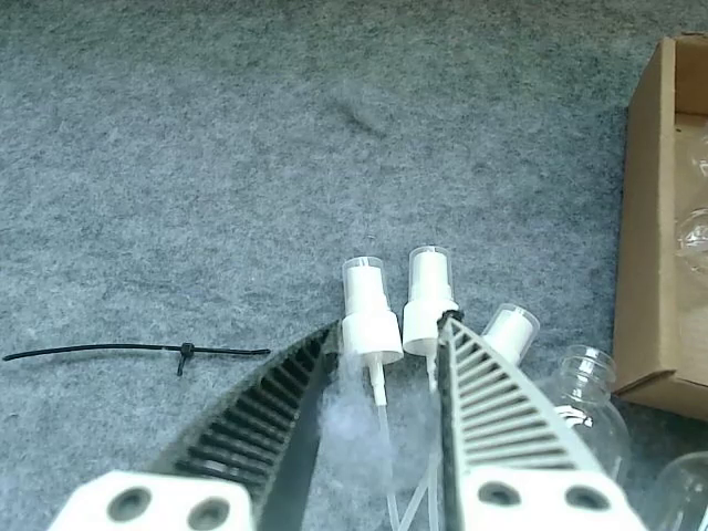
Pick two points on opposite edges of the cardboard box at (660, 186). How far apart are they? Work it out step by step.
True size ~ 15.1 cm
Edges: (660, 42), (660, 408)
Size in the image = 408 - 42 = 366 px
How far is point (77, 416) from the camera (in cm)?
20.0
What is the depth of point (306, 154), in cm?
24.8
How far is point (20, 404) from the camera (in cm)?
20.4
